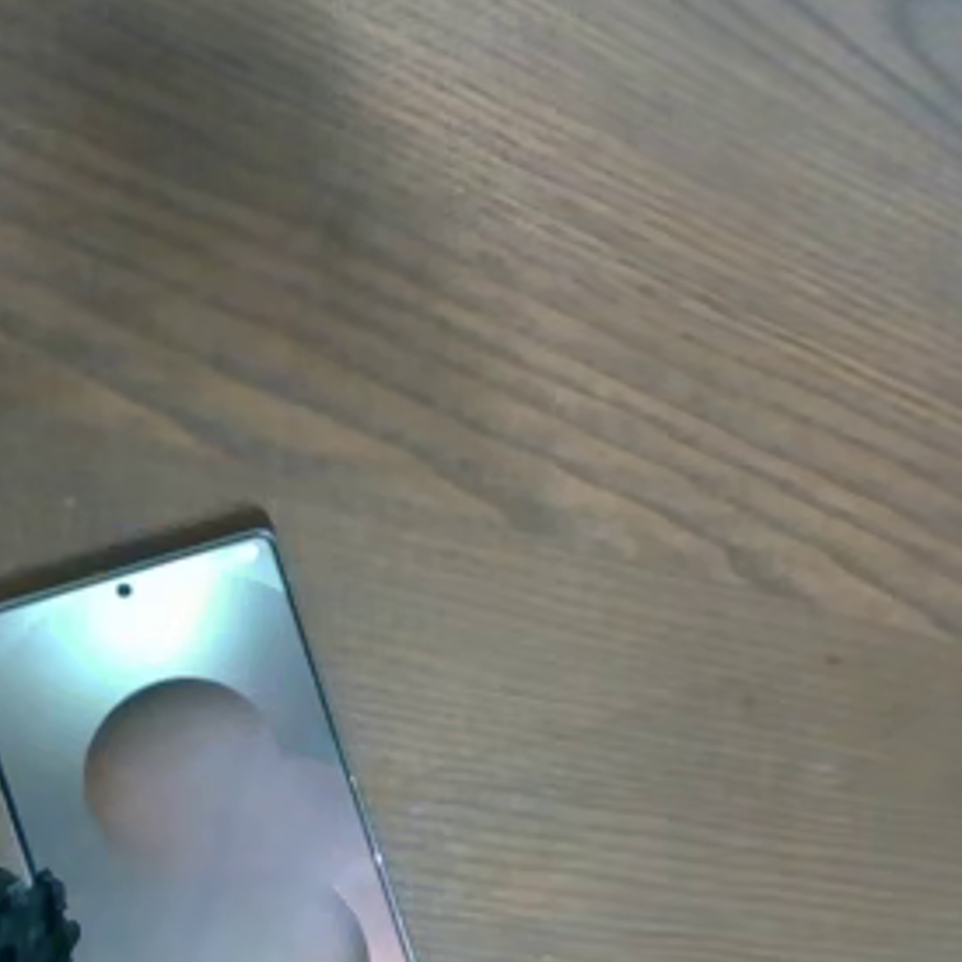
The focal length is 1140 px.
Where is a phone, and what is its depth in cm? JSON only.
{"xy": [141, 669], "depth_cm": 27.0}
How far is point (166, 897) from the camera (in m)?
0.268
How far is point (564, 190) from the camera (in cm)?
36.2
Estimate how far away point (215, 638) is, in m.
0.279
